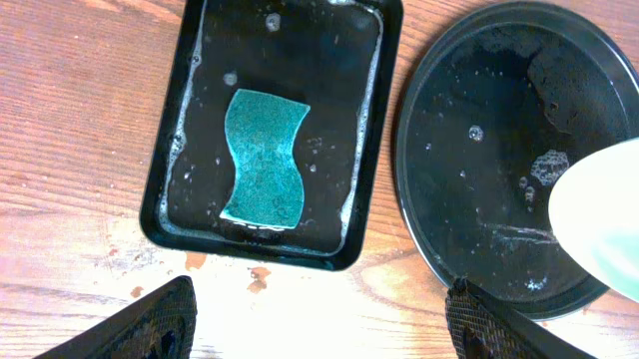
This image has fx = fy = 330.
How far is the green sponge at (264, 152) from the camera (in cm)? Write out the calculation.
Physical span ≈ 12.3 cm
Endpoints: (260, 226), (268, 94)
Span in the image = √((268 − 260)² + (226 − 94)²) = 132 px
Depth = focal length × physical span / span in the image = 330 × 12.3 / 132 = 30.8 cm
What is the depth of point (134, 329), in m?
0.066
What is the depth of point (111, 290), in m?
0.278
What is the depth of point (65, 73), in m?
0.270
